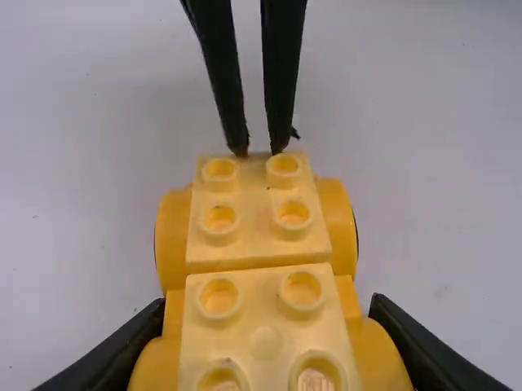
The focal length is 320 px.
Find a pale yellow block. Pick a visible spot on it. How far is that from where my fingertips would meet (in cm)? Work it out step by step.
Where the fingertips would meet: pixel (269, 314), depth ≈ 9.5 cm
Pale yellow block: pixel (262, 326), depth ≈ 6.3 cm
Forward = object depth - fingertip depth = 6.3 - 9.5 = -3.2 cm
Right of the fingertips ≈ -0.2 cm
Down from the fingertips ≈ -0.9 cm
Distance = √(forward² + right² + down²) = √((-3.2)² + (-0.2)² + (-0.9)²) = 3.3 cm
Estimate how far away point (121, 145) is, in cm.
16.1
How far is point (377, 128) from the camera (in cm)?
16.5
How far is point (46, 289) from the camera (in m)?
0.11
